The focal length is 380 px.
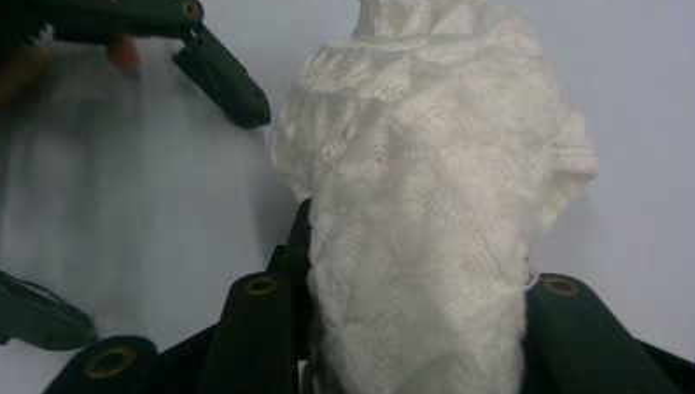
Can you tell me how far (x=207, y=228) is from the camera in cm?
14.8

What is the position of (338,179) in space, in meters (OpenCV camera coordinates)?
(-0.002, -0.003, 0.069)

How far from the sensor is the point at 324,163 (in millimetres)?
73

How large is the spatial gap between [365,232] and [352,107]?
2.4cm

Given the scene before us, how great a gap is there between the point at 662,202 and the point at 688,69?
8.3cm

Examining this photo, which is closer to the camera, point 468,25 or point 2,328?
point 468,25

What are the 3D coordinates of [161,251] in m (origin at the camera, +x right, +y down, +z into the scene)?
(-0.070, 0.020, 0.143)

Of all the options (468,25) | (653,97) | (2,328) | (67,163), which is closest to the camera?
(468,25)

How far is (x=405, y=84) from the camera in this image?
0.070 metres

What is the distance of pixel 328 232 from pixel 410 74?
3.3 centimetres

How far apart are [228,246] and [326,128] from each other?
0.086 m

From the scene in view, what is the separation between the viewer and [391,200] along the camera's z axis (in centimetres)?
6.3

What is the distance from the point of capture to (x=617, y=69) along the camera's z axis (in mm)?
186

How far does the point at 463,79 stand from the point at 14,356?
163 millimetres

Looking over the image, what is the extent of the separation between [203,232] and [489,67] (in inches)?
4.64

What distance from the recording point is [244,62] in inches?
7.17

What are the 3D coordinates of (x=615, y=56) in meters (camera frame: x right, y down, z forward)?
(0.136, -0.071, 0.190)

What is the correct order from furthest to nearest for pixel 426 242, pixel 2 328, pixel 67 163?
pixel 67 163, pixel 2 328, pixel 426 242

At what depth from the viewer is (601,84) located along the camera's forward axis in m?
0.182

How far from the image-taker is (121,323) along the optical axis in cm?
13.3

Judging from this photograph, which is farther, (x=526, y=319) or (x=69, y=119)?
(x=69, y=119)

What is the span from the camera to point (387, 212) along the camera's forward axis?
63 mm

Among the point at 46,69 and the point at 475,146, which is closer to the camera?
the point at 475,146
